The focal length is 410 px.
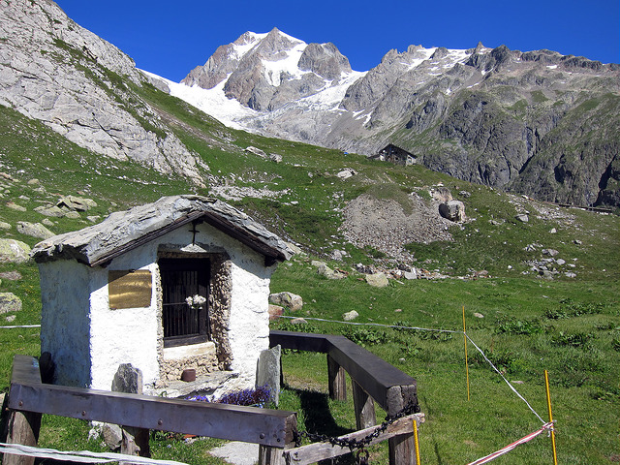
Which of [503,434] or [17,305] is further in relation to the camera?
[17,305]

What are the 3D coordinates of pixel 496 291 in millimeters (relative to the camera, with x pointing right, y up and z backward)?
(11656, -3663, -25406)

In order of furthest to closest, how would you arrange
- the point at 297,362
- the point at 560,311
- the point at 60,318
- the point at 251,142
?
the point at 251,142 → the point at 560,311 → the point at 297,362 → the point at 60,318

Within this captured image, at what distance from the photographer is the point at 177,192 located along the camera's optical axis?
37.5 m

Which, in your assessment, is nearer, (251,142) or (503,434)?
(503,434)

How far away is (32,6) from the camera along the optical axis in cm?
4844

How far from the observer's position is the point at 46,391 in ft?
17.1

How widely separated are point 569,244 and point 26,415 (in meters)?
43.7

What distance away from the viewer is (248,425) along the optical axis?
14.7ft

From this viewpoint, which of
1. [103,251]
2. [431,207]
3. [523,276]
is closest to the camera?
[103,251]

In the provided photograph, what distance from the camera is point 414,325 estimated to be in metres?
17.6

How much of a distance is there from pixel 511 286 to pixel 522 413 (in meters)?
20.7

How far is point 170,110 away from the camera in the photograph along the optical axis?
2808 inches

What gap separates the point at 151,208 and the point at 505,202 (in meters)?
46.8

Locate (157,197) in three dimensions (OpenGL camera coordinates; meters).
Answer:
(-12.96, 3.00, -34.53)

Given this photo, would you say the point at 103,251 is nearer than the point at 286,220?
Yes

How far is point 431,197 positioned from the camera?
45531 millimetres

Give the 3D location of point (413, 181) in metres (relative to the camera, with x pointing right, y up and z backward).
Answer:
(13.78, 6.79, -54.28)

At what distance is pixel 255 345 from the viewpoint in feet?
29.8

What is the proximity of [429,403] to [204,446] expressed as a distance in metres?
5.28

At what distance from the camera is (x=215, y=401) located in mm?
8250

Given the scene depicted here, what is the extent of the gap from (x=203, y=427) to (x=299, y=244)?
1119 inches

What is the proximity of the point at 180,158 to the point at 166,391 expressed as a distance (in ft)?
134
